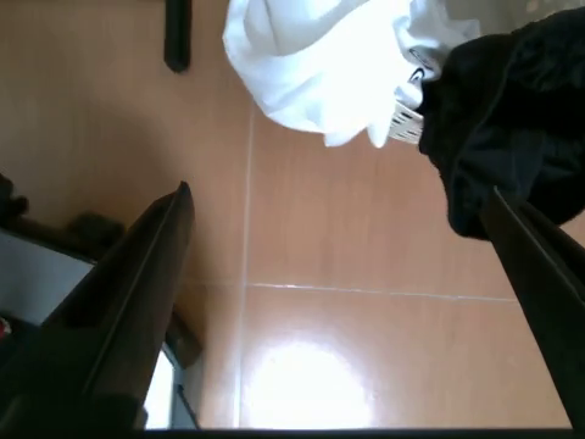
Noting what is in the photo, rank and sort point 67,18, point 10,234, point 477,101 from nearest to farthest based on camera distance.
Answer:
1. point 477,101
2. point 10,234
3. point 67,18

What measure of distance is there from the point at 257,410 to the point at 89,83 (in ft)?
2.25

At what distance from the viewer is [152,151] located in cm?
72.8

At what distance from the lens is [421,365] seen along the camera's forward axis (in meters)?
0.75

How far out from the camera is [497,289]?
73.9cm

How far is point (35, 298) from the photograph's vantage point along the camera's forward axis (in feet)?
1.68

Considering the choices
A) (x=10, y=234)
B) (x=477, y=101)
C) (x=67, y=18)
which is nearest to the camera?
(x=477, y=101)

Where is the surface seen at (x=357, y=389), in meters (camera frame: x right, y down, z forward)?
(0.128, 0.331, 0.760)

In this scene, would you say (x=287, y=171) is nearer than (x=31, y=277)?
No

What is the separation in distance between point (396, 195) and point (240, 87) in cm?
34.5

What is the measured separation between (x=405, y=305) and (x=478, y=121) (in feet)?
1.59

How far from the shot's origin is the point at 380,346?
74.9 centimetres

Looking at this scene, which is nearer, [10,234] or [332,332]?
[10,234]

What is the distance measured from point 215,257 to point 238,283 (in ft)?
0.21

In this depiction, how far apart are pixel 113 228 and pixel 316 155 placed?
0.39 m

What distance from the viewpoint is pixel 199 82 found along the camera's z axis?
2.345ft

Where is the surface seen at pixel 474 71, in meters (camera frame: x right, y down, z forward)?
(0.176, -0.143, 0.372)

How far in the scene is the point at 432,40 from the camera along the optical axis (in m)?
0.42

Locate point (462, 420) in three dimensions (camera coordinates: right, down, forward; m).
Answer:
(0.338, 0.397, 0.761)

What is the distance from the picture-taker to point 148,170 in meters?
0.73

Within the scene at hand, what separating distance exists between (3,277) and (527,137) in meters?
0.63

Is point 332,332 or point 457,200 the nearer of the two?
point 457,200

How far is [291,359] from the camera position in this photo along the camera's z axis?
758 mm
